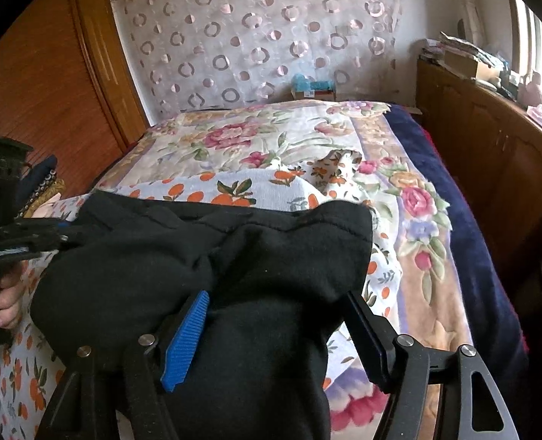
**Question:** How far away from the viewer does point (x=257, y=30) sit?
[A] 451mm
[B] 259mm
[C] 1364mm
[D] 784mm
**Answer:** C

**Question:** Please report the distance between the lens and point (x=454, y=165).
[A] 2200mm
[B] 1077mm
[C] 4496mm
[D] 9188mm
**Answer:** B

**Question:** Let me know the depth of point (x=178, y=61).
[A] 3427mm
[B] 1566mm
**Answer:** B

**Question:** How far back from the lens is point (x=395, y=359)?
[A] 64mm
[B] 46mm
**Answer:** A

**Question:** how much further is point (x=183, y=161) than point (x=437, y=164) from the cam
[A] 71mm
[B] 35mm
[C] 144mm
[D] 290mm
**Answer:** D

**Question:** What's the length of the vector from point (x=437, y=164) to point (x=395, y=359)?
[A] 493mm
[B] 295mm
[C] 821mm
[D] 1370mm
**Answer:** C

